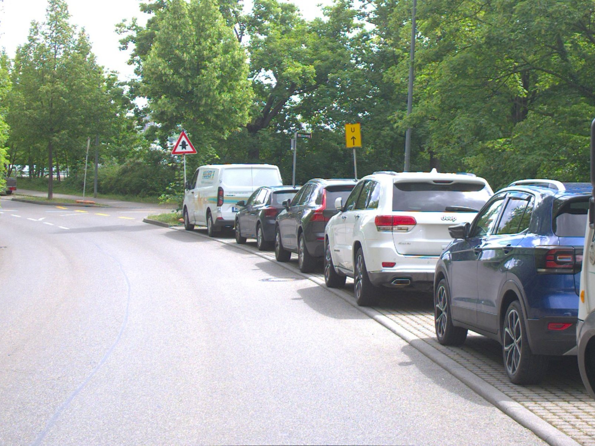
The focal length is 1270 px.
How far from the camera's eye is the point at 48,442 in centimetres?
810

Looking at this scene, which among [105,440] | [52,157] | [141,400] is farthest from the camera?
[52,157]

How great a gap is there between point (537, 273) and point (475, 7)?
71.8 ft

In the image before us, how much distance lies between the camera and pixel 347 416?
8.79 metres

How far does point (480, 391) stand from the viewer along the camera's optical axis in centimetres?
983

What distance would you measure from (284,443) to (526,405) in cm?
200

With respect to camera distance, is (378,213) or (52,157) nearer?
(378,213)

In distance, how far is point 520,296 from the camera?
9.84 meters

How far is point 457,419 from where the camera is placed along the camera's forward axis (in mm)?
8674

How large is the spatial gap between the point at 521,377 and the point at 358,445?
2340mm

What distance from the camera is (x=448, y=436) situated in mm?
8157

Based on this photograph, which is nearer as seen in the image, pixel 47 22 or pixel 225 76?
pixel 225 76

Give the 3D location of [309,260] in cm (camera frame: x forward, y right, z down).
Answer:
(2233, 22, 65)

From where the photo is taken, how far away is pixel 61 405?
9490mm

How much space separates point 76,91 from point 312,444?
50.8 metres

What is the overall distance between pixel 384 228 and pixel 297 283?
17.8 feet

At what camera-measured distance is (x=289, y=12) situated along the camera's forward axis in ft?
194

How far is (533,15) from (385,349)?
1423 cm

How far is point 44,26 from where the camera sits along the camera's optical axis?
59331 millimetres

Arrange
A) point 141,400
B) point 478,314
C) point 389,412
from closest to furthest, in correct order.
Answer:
point 389,412 < point 141,400 < point 478,314

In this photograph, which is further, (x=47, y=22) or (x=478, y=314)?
(x=47, y=22)

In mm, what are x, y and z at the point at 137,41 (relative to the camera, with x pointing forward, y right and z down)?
(63752, -7987, -9007)

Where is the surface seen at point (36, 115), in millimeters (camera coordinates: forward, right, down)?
(57199, -11709, -4798)
